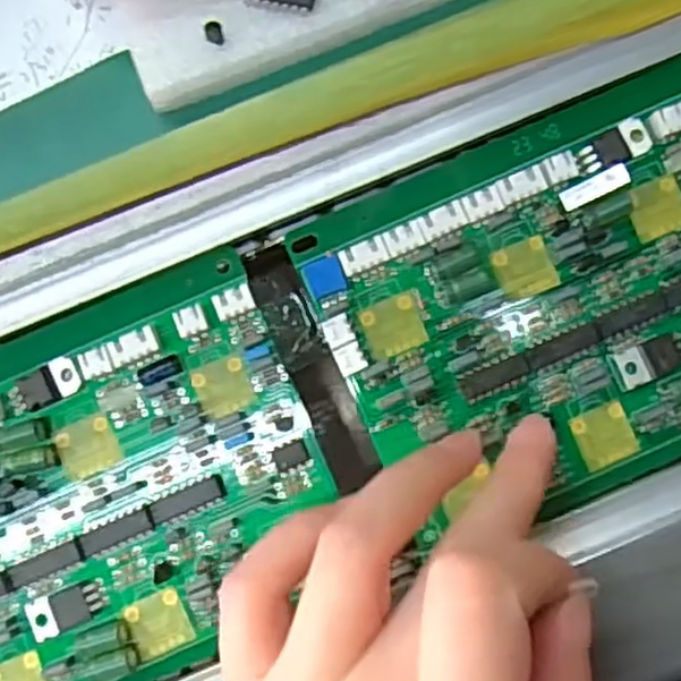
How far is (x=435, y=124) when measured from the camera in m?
0.210

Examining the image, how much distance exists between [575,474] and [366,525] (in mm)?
76

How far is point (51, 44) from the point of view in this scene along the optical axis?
21.6cm

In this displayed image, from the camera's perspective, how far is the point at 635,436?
20.9 centimetres

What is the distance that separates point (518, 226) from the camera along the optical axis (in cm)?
21.5

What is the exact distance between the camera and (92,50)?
21.4 cm

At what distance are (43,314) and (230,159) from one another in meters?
0.066

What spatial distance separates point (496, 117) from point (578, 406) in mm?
81

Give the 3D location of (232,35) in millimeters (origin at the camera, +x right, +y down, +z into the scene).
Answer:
(-28, -78, 201)

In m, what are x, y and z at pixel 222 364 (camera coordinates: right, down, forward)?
(-0.032, 0.006, 0.215)

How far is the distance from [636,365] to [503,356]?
0.115ft

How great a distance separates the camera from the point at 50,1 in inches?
8.53

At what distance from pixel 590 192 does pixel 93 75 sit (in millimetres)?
138

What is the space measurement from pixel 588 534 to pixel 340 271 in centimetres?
9.4

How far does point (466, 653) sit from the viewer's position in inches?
5.29

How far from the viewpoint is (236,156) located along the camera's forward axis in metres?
0.206

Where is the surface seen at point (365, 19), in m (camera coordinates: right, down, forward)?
(0.006, -0.083, 0.201)

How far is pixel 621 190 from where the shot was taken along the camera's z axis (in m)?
0.206
